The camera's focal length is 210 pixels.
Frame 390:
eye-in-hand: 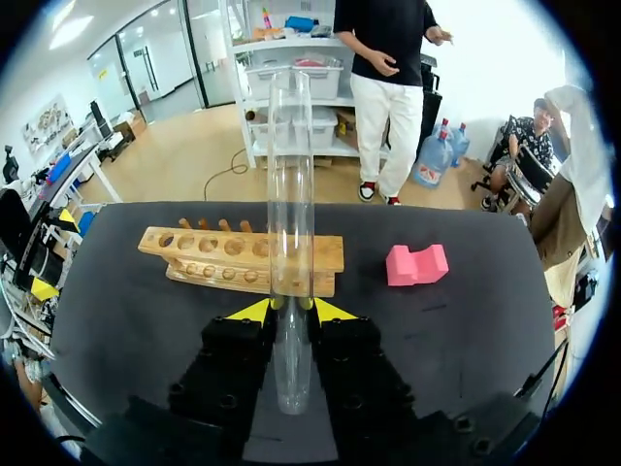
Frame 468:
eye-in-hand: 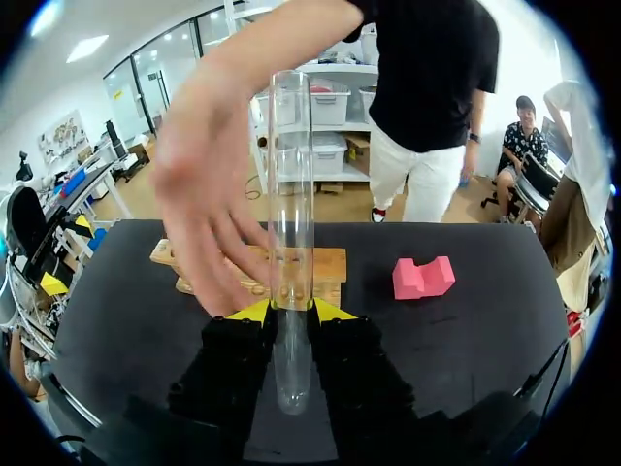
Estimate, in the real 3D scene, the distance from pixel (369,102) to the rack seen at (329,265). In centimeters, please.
126.4
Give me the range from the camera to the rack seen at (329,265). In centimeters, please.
18.8
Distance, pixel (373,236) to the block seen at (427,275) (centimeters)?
11.2
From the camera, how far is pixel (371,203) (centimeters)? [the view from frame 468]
148.6
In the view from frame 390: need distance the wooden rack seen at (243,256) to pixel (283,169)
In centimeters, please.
11.9
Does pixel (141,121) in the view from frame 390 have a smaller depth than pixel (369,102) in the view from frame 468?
No.
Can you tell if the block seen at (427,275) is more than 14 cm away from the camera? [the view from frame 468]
Yes.
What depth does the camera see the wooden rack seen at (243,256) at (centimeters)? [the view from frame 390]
18.7
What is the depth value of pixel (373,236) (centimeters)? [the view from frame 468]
31.7
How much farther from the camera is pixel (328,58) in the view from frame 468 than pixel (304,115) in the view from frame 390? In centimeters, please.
92.2
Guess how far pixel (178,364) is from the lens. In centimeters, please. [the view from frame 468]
19.0
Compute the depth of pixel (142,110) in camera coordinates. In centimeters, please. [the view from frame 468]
265.1
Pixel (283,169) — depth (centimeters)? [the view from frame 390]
9.1
